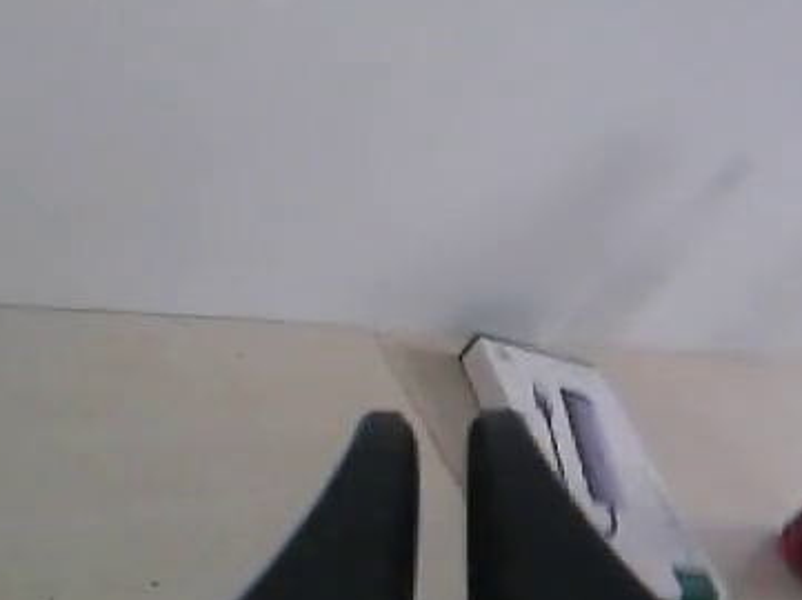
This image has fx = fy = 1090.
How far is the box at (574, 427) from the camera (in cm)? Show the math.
True size ≈ 20.5 cm
Edges: (494, 338), (724, 592)
Size in the image = √((724 - 494)² + (592 - 338)²) = 343 px
Distance = focal length × true size / size in the image = 1090 × 20.5 / 343 = 65.1 cm
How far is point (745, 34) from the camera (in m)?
0.671
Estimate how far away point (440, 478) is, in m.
0.610
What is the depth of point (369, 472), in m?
0.101
